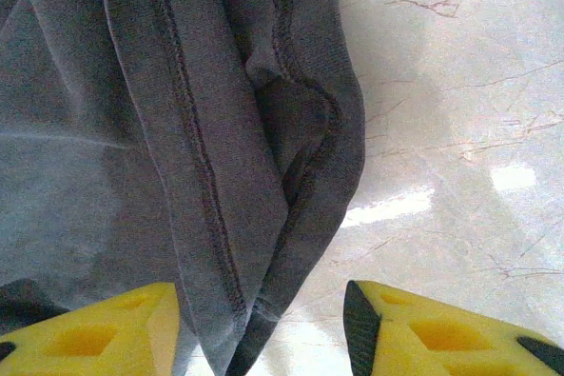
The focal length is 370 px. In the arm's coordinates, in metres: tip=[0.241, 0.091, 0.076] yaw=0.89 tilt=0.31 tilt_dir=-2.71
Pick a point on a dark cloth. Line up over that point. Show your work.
Dark cloth: at (159, 111)
Going straight down, the gripper lands at: (301, 203)
Offset right in the picture ≈ -0.050 m
Offset up in the picture ≈ 0.037 m
Picture right, in the arm's axes = (cos(yaw), sin(yaw)) = (cos(0.89), sin(0.89)) = (0.629, 0.777)
Picture up, in the arm's axes = (-sin(yaw), cos(yaw)) = (-0.777, 0.629)
Move = offset right × picture right + offset up × picture up = -0.050 × (0.629, 0.777) + 0.037 × (-0.777, 0.629) = (-0.060, -0.016) m
New position = tip + move = (0.241, 0.091) + (-0.060, -0.016) = (0.181, 0.075) m
Distance to move = √((-0.060)² + (-0.016)²) = 0.062 m
Lined up already (within 0.02 m)? 0.062 ≥ 0.02, so no
